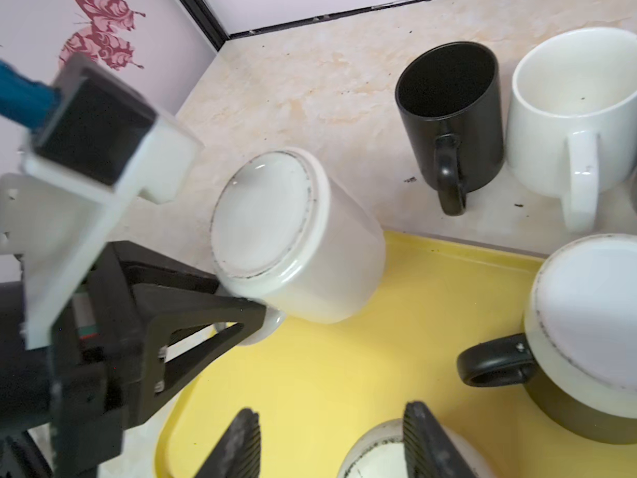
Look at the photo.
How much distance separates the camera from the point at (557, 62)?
Roughly 25.7 cm
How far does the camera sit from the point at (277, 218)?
Roughly 18.5 cm
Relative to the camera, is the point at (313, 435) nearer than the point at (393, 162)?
Yep
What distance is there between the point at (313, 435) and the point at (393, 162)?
Roughly 26.2 cm
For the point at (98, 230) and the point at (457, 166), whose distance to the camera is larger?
The point at (457, 166)
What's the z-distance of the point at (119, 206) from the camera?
Roughly 12.7 cm
